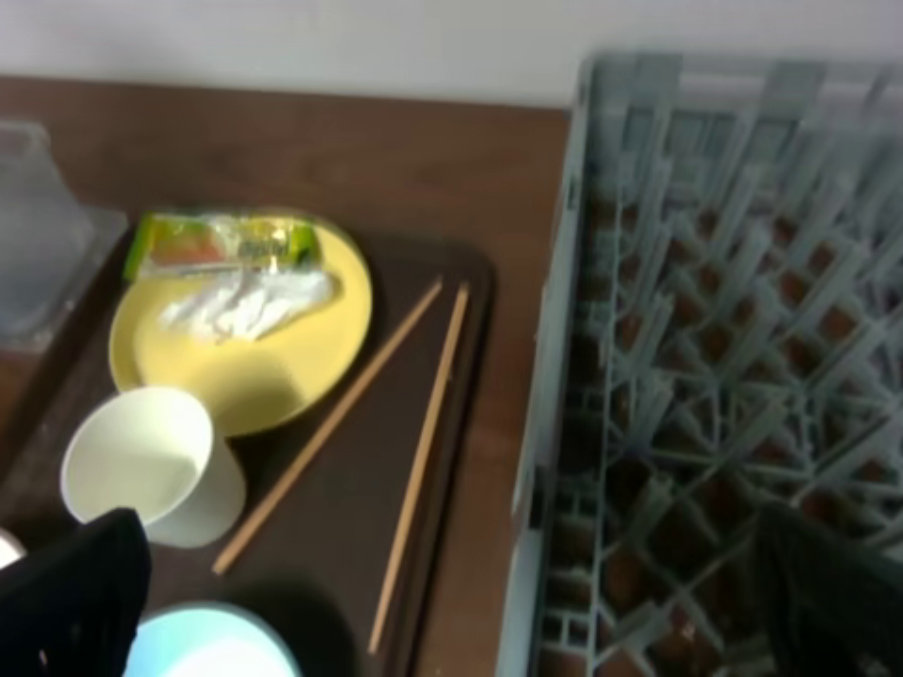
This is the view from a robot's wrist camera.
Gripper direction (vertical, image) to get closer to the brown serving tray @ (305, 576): down.
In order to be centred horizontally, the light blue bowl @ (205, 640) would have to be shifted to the right.
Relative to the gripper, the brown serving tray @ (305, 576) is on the left.
